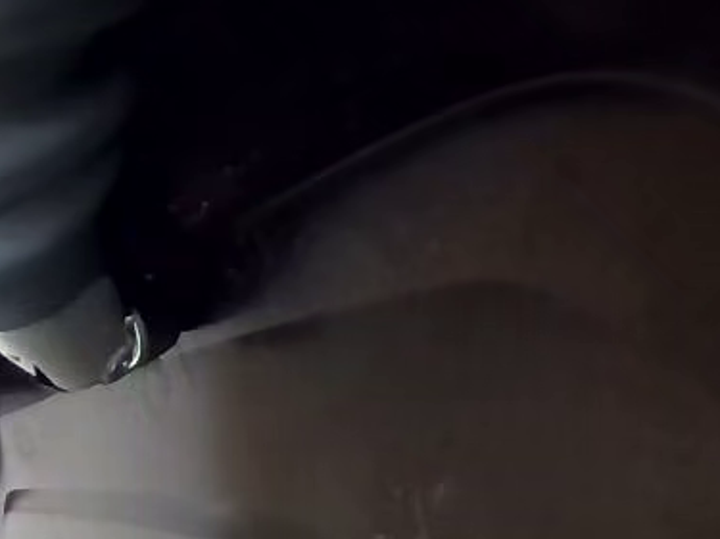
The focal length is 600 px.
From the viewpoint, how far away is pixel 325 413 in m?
0.124

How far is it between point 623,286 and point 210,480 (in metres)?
0.091

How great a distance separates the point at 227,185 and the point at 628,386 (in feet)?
0.282

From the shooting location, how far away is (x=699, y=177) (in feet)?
0.367

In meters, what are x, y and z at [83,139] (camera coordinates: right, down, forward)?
(-0.035, -0.017, 0.075)

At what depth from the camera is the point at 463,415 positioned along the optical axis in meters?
0.117

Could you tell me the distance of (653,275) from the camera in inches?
4.43

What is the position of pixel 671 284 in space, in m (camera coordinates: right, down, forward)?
(0.053, 0.003, 0.112)

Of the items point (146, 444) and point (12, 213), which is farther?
point (146, 444)

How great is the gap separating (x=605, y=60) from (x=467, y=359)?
60 millimetres

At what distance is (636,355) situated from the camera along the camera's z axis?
112mm

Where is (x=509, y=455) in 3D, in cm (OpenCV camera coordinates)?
(2.7, 3.4, 11.4)

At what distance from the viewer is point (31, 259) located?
0.085 meters

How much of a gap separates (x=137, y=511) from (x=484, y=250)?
9.5cm

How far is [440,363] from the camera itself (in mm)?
120

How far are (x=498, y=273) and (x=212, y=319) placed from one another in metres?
0.062

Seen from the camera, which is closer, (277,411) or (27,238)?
(27,238)

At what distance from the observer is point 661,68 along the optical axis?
0.115 metres

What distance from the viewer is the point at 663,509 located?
0.351ft

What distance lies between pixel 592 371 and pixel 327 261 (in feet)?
0.177

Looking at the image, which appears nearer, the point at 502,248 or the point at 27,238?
the point at 27,238
